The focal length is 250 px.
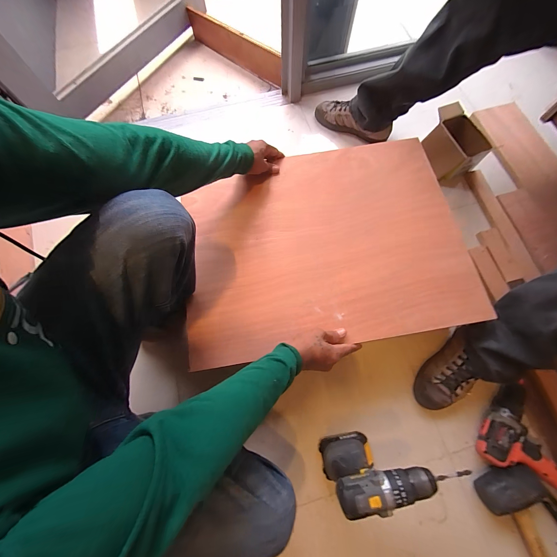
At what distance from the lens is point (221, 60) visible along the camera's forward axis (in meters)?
1.06

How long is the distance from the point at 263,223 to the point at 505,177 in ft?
2.56

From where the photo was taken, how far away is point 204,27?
103.3 cm

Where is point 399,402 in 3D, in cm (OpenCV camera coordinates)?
(29.8, 30.7, 61.4)

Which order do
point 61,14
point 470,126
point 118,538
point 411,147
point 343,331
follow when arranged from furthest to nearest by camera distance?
point 61,14
point 470,126
point 411,147
point 343,331
point 118,538

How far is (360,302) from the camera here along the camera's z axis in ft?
1.77

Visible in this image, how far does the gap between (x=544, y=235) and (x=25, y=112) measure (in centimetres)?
110.1

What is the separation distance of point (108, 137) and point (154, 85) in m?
1.01

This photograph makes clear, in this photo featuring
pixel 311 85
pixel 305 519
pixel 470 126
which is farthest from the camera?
pixel 311 85

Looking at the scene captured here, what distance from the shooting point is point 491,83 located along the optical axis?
839mm

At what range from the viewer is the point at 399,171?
2.064ft

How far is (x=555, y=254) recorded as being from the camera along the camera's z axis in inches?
27.16

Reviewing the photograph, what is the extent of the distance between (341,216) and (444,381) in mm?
453

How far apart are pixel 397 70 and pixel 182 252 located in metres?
0.74

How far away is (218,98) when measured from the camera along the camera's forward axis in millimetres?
1026

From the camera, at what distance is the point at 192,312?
541 mm

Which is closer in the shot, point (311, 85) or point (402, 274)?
point (402, 274)

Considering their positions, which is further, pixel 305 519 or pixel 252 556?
pixel 305 519

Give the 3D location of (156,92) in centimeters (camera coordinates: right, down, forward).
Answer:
(-49.5, -75.5, 101.1)

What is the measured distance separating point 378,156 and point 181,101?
873 millimetres

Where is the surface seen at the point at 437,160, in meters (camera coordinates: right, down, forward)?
(0.490, -0.365, 0.767)

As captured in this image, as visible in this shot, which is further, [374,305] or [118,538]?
[374,305]

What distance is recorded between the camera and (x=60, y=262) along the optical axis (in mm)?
320
